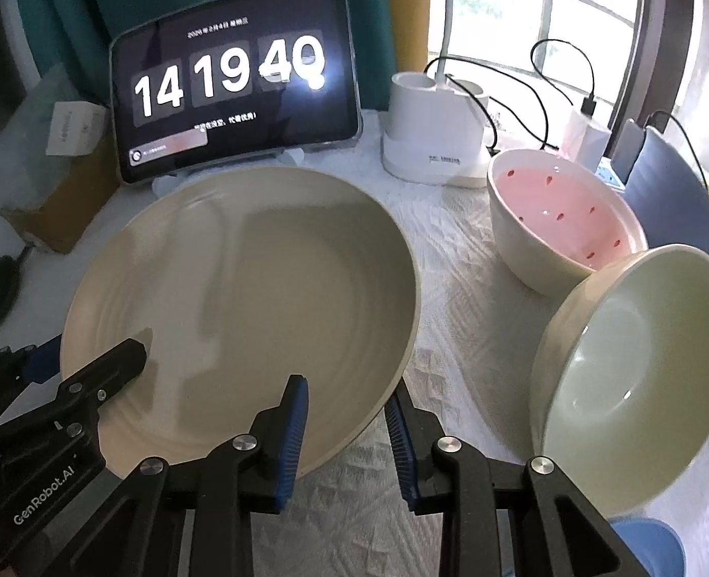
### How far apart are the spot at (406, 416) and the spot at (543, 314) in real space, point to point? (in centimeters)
About 13.8 cm apart.

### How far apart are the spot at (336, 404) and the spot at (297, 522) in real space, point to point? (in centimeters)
About 6.5 cm apart.

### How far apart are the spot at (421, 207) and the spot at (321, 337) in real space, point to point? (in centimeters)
About 13.5 cm apart.

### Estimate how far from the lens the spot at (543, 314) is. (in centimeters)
Roughly 17.5 cm.

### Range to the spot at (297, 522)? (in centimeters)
Around 11.5 cm.

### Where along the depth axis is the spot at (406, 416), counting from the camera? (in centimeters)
About 9.0 cm.

